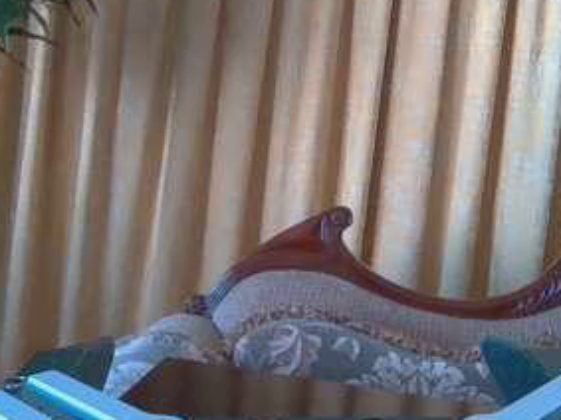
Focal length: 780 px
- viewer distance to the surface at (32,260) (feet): 8
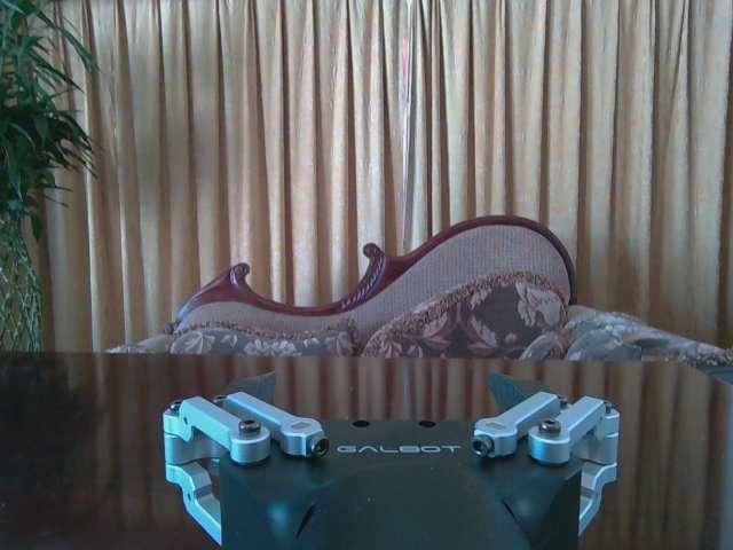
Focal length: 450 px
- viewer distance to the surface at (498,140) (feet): 8
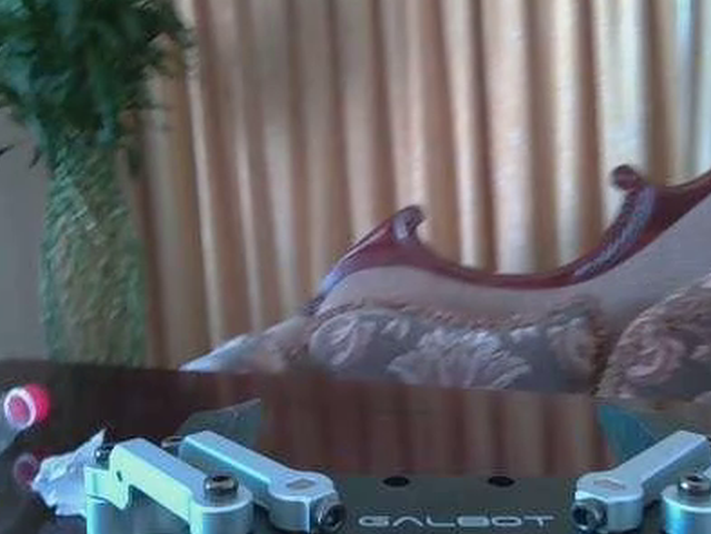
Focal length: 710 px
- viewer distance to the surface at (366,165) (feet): 8
